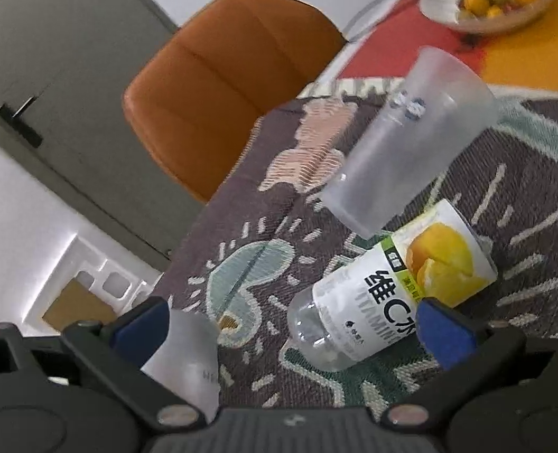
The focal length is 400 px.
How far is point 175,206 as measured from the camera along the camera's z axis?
1.716 meters

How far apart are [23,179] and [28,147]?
0.124 metres

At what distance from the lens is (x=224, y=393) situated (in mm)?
312

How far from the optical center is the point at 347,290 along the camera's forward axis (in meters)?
0.228

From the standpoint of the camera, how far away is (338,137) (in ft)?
1.346

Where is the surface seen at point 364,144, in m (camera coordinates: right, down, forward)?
(0.065, -0.062, 0.291)

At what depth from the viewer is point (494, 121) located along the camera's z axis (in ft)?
0.921

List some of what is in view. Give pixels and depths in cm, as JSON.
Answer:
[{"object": "bottle", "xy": [396, 290], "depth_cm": 21.3}]

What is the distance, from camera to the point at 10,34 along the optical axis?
3.655 feet

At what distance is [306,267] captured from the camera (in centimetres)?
34.2

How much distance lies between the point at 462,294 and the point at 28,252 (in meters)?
1.592

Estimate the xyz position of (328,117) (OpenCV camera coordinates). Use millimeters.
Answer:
(57, -127, 443)

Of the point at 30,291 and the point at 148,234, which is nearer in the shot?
the point at 30,291

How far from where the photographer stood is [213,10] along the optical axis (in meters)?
0.725

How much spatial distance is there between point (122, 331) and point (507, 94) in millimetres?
334

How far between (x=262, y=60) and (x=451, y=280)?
669 mm

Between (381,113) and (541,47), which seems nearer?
(381,113)

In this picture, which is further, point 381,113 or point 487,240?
point 381,113
